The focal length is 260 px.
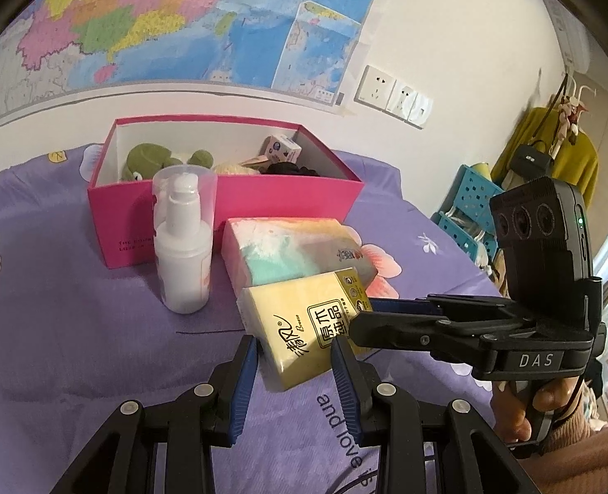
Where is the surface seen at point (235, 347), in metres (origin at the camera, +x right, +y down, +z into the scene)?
(-0.055, 0.079, 0.187)

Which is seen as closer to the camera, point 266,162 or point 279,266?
point 279,266

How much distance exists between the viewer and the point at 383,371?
210 mm

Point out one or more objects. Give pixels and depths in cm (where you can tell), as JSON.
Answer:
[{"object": "white pump bottle", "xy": [184, 250], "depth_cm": 15.8}, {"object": "open pink box", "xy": [228, 193], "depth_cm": 21.4}, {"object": "small tissue pack", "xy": [284, 149], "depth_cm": 35.1}, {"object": "yellow tissue pack", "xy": [294, 317], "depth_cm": 12.2}, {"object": "map", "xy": [170, 31]}, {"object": "green plush toy", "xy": [145, 161], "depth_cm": 25.9}]

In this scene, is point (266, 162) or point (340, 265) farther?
point (266, 162)

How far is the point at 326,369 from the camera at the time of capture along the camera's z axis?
0.116m

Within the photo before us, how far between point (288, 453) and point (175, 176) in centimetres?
20.2

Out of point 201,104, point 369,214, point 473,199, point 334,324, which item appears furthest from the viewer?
point 473,199

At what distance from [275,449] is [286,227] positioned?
186 mm

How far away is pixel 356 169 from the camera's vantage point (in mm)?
547

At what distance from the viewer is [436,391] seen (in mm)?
205

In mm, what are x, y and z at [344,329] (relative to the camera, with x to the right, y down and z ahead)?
(22, 44, 130)

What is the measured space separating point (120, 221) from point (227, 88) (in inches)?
11.36

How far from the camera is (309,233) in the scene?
0.794 feet

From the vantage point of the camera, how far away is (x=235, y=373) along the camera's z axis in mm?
84

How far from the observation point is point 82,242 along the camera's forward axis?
0.207m

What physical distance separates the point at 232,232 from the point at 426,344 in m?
0.176

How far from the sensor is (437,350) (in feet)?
0.339
